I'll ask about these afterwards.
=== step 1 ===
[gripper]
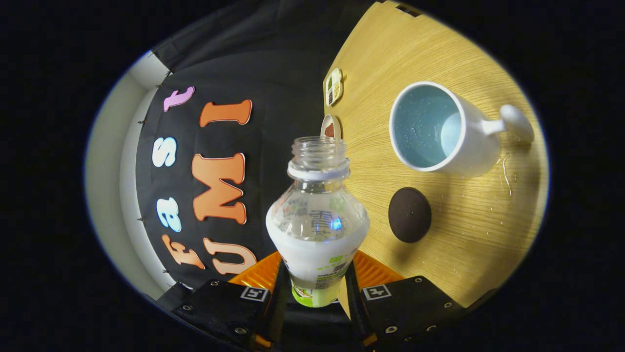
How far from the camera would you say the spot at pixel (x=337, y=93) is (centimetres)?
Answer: 51.7
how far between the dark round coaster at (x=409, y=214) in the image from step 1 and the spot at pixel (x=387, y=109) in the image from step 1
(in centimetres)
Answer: 26.9
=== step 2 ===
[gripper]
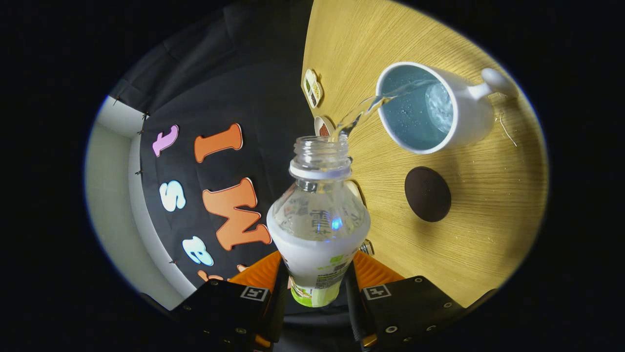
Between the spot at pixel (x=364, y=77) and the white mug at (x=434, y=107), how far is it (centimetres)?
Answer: 22.2
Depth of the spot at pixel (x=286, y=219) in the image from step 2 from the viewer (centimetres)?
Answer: 8.3
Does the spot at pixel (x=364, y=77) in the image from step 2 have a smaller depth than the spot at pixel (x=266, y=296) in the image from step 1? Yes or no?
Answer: No.
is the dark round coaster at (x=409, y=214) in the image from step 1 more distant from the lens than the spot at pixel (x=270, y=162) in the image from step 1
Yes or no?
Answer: No.
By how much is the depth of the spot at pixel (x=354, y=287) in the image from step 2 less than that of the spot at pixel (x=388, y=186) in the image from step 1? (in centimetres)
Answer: 25.2
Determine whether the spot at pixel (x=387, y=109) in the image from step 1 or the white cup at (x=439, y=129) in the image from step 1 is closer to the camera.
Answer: white cup at (x=439, y=129) in the image from step 1
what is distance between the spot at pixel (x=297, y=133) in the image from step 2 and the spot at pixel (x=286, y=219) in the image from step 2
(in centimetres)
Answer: 74.9
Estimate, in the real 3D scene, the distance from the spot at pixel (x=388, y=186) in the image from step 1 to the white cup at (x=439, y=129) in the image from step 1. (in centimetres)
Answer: 19.4
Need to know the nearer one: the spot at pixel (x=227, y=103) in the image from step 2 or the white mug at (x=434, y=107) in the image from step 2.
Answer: white mug at (x=434, y=107) in the image from step 2
